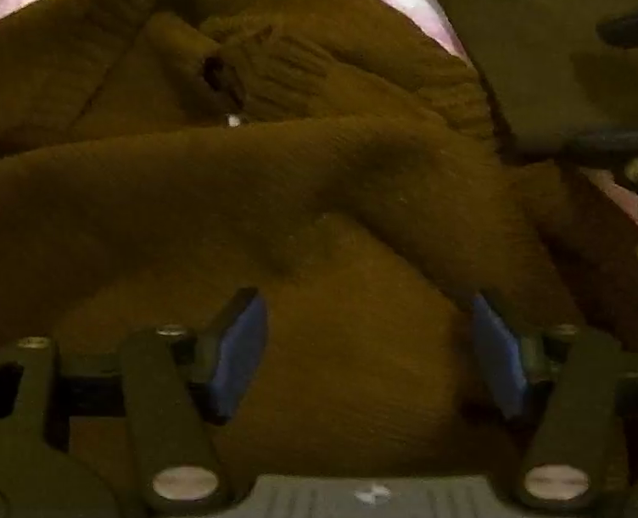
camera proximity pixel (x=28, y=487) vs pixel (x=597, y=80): pixel (x=28, y=487)
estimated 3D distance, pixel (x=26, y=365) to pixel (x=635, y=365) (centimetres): 9.6
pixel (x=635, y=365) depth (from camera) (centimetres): 9.4
